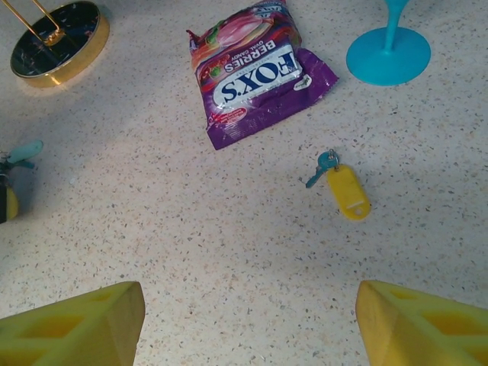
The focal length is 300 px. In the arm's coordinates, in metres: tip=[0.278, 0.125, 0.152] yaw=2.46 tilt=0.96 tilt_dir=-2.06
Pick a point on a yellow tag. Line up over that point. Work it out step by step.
Yellow tag: at (347, 189)
Where the gripper would land: (300, 320)
Offset right in the picture: about 0.046 m
Offset up in the picture: about 0.097 m
Picture right, in the arm's axes = (cos(yaw), sin(yaw)) = (cos(2.46), sin(2.46)) = (-0.777, 0.630)
Picture up, in the arm's axes = (-sin(yaw), cos(yaw)) = (-0.630, -0.777)
Move = offset right * picture right + offset up * picture up = 0.046 * (-0.777, 0.630) + 0.097 * (-0.630, -0.777) = (-0.097, -0.046) m
Goal = tip + move = (0.278, 0.125) + (-0.097, -0.046) = (0.181, 0.079) m
Length of the move = sqrt((-0.097)^2 + (-0.046)^2) = 0.107 m
Lined up before moving (within 0.02 m)? 0.107 >= 0.02, so no
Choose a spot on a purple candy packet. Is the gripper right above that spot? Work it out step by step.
Purple candy packet: at (259, 72)
Where the gripper would land: (300, 320)
Offset right in the picture: about -0.015 m
Offset up in the picture: about 0.211 m
Picture right, in the arm's axes = (cos(yaw), sin(yaw)) = (cos(2.46), sin(2.46)) = (-0.777, 0.630)
Picture up, in the arm's axes = (-sin(yaw), cos(yaw)) = (-0.630, -0.777)
Move = offset right * picture right + offset up * picture up = -0.015 * (-0.777, 0.630) + 0.211 * (-0.630, -0.777) = (-0.121, -0.173) m
Goal = tip + move = (0.278, 0.125) + (-0.121, -0.173) = (0.157, -0.048) m
Length of the move = sqrt((-0.121)^2 + (-0.173)^2) = 0.211 m
Lined up (within 0.02 m)? 0.211 >= 0.02, so no
